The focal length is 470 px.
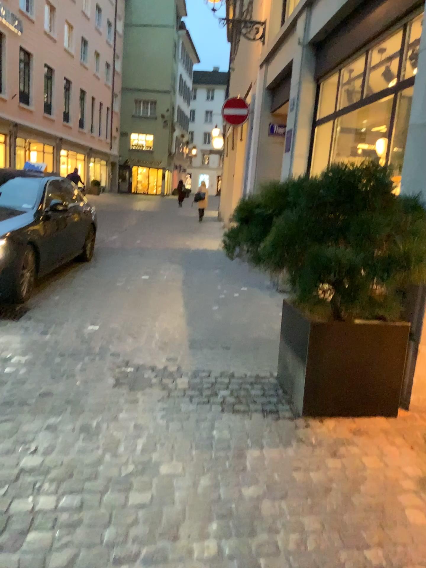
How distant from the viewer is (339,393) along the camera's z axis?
279 centimetres

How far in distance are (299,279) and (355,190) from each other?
58cm

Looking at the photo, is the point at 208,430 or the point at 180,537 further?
the point at 208,430

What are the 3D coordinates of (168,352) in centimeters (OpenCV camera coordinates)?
(-36, 62, 388)

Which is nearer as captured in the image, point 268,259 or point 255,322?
point 268,259

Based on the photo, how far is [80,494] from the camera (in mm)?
2021

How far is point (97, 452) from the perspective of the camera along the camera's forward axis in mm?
2352

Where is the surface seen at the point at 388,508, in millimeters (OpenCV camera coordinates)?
(764, 999, 2041)

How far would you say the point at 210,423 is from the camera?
2.72 metres

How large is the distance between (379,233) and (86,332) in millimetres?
2807

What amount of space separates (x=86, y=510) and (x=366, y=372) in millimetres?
1705

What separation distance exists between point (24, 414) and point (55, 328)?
1.75 meters

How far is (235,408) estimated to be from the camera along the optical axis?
2.93m

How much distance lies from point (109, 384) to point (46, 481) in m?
1.11

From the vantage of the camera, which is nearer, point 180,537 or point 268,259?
point 180,537

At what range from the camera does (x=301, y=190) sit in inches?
104

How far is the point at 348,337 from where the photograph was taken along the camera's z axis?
2.72 meters

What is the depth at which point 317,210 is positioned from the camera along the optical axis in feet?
8.36

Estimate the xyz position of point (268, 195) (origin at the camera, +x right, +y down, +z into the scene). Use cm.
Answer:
(35, -51, 290)

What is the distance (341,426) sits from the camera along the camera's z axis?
2.79 meters

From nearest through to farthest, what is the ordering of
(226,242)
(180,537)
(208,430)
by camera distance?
1. (180,537)
2. (208,430)
3. (226,242)

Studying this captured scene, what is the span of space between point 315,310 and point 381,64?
9.05ft

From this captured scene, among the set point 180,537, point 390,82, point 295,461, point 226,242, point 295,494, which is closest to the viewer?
point 180,537
